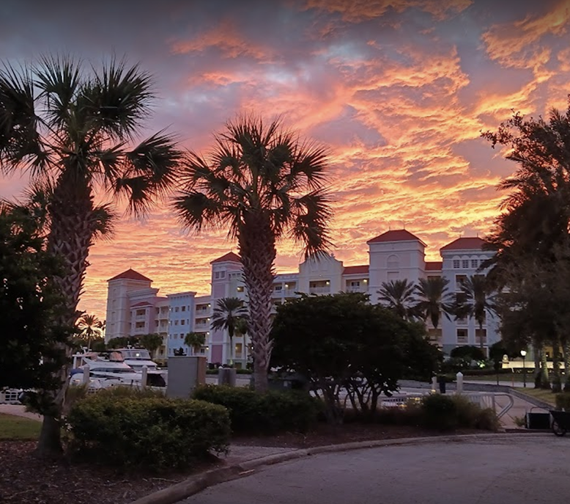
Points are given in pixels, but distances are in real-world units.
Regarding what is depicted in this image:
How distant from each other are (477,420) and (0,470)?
1243 cm

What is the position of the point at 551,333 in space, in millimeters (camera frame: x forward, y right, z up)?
(24380, 10522, -3213)

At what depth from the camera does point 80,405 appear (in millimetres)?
9466

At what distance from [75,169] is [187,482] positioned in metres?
5.03

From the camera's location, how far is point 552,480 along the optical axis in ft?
32.1

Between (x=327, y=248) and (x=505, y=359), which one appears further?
(x=505, y=359)

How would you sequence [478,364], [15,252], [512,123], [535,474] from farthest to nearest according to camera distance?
[478,364] > [512,123] > [535,474] > [15,252]

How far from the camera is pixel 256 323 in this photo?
1526cm

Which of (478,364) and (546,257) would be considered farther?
(478,364)

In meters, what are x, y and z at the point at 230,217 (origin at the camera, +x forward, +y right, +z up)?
(15.67, -1.39, 0.87)

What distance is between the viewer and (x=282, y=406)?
13.7 m

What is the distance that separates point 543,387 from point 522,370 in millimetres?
28708

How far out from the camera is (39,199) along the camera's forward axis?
10739mm

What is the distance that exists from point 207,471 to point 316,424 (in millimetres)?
6237

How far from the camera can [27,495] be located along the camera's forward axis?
23.4 ft

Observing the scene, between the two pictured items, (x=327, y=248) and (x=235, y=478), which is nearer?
(x=235, y=478)

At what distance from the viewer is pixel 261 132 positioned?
51.3 feet

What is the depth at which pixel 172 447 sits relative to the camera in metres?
8.96

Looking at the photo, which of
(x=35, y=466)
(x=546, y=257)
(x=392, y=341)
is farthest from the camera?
(x=546, y=257)

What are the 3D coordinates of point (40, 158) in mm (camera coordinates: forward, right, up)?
(10066, -3982, 1529)

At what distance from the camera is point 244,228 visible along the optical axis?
1566 cm

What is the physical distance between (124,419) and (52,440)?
1.35 m

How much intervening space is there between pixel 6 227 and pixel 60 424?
11.7 feet
